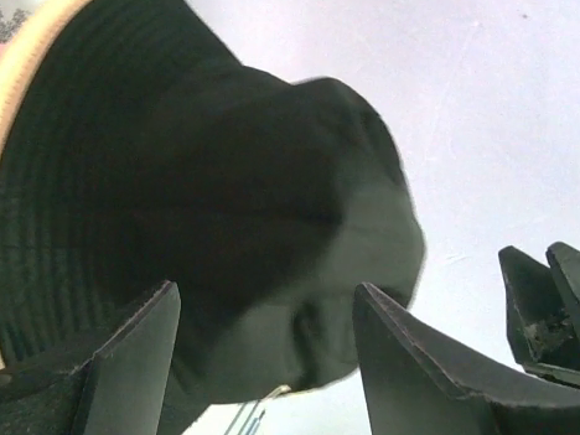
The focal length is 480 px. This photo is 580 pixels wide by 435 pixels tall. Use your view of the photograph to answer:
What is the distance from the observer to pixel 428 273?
0.63m

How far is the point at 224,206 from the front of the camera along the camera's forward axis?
0.20 meters

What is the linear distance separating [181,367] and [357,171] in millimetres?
118

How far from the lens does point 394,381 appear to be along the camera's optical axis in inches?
4.01

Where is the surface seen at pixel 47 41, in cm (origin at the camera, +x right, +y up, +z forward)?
(-11.2, 8.1, 21.9)

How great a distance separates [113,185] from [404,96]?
1.411 ft

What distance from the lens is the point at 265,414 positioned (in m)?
0.79

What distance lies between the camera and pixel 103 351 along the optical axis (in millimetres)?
88

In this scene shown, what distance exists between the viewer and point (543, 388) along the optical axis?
71 mm

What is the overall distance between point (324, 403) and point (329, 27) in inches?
21.49

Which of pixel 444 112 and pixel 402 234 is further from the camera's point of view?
pixel 444 112

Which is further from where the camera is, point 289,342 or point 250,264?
point 289,342

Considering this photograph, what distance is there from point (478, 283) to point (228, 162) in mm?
496

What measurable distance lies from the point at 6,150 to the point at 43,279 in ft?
0.19

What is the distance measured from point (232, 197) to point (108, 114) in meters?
0.07

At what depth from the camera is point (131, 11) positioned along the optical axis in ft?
0.79

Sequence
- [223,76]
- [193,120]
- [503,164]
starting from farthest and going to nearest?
[503,164] > [223,76] > [193,120]

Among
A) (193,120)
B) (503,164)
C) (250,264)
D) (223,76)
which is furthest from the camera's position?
(503,164)

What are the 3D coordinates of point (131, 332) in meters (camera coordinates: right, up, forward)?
(-0.034, -0.025, 0.101)

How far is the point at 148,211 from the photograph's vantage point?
0.20 meters

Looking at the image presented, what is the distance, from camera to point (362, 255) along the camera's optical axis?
0.20 meters

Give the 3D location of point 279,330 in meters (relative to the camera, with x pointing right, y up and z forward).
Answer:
(-0.005, -0.051, 0.217)
